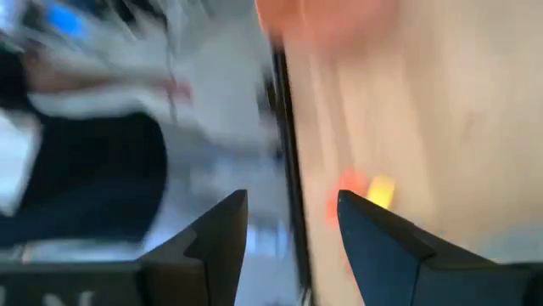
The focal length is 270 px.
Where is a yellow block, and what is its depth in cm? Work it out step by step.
Position in the image: (379, 195)
Opposite edges: (369, 187), (393, 195)
Size in the image = √((393 − 369)² + (195 − 187)²) = 25 px
Real size ≈ 3.1 cm
Depth = focal length × real size ÷ size in the image = 270 × 3.1 ÷ 25 = 33.5 cm
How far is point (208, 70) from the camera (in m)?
1.931
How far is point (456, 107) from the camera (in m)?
0.312
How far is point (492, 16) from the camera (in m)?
0.295
